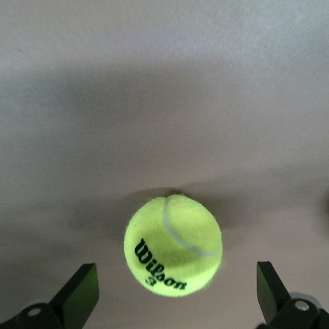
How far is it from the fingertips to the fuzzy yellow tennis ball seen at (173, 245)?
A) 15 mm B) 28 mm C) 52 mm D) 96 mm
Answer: A
